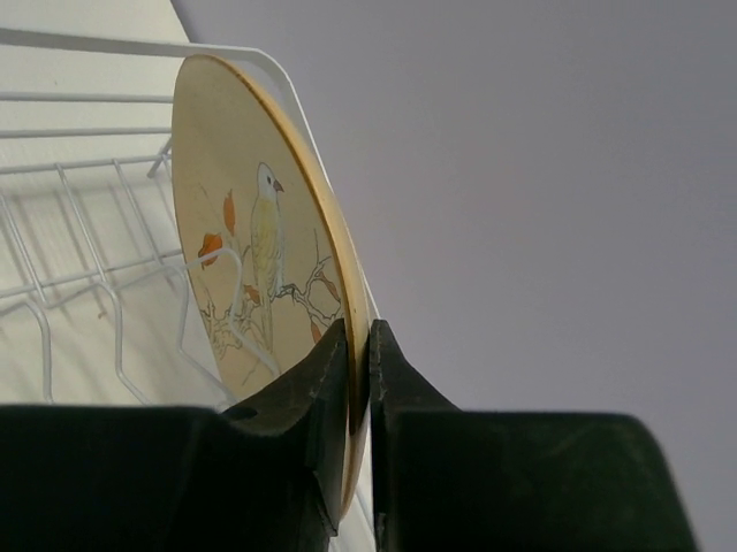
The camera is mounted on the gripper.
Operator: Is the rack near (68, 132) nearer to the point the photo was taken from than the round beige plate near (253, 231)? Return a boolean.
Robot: False
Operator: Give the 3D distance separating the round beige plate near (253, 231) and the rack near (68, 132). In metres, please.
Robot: 0.166
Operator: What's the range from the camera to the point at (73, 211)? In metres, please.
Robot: 0.261
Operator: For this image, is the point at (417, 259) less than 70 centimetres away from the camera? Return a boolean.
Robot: True
